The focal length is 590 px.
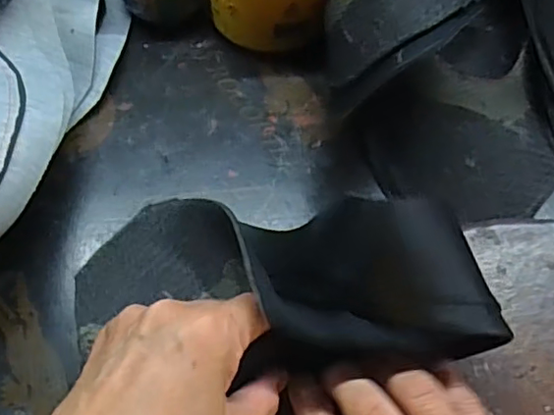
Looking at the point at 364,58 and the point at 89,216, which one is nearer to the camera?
the point at 364,58

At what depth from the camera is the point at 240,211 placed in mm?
386

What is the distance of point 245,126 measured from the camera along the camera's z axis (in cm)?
41.7

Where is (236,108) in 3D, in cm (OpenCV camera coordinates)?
(-3.1, -7.2, 42.4)

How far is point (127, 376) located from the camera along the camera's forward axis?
0.780ft

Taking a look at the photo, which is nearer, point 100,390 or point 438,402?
point 100,390

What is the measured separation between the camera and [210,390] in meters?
0.244

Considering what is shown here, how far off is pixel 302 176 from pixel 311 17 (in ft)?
0.374

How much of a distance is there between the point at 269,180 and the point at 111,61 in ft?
0.487

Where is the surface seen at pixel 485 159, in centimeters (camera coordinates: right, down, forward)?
(12.9, -3.1, 39.1)

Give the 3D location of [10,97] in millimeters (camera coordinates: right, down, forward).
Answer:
(-156, -64, 323)

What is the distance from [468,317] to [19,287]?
0.257 metres

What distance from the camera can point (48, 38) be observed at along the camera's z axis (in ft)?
1.249

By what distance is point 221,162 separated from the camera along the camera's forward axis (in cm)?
40.2

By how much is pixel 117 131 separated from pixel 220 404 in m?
0.228

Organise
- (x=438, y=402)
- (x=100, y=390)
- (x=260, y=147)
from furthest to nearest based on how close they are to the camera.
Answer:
(x=260, y=147) → (x=438, y=402) → (x=100, y=390)

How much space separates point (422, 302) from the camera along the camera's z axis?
280mm

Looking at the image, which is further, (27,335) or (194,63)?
(194,63)

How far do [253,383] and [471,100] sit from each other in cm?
23.1

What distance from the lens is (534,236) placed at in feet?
1.232

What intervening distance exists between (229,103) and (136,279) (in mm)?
154

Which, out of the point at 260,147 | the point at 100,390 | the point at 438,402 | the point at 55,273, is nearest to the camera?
the point at 100,390

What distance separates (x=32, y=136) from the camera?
1.066 ft
